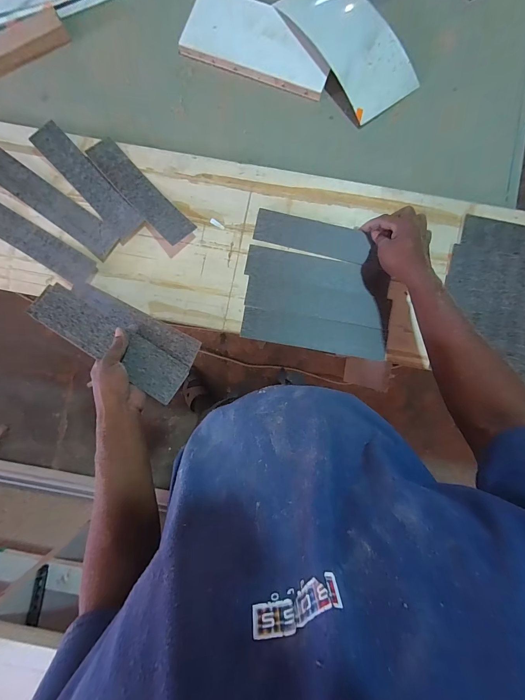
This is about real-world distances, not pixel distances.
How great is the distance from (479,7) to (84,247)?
2.881ft

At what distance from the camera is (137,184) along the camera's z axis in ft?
1.869

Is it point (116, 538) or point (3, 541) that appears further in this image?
point (3, 541)

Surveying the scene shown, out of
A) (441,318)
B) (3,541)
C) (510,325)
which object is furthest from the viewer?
(3,541)

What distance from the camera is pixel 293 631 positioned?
16.3cm

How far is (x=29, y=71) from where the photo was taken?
23.64 inches

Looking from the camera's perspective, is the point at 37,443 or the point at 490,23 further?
the point at 37,443

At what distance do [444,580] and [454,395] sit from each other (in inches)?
11.13

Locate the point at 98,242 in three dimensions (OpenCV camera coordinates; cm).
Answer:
(-29.9, -19.8, 55.7)

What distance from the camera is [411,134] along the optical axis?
1.931 ft

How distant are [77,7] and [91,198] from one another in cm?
40.8

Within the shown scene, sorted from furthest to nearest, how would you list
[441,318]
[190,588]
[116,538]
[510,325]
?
[510,325]
[441,318]
[116,538]
[190,588]

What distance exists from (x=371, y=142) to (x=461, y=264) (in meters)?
0.293

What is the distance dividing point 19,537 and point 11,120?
156.0 cm

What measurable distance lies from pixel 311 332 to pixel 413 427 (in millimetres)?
985

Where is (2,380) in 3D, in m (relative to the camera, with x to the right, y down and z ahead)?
(-1.242, 0.142, 1.461)

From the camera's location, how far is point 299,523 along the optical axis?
21.9 centimetres

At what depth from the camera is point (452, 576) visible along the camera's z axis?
0.164 meters

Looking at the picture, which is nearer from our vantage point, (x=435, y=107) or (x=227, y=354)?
(x=435, y=107)

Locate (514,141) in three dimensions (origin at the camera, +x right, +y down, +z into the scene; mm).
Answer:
(471, -390, 568)

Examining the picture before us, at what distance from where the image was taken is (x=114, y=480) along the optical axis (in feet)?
1.249

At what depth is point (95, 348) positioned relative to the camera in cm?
47.1

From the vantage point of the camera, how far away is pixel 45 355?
1.490 m
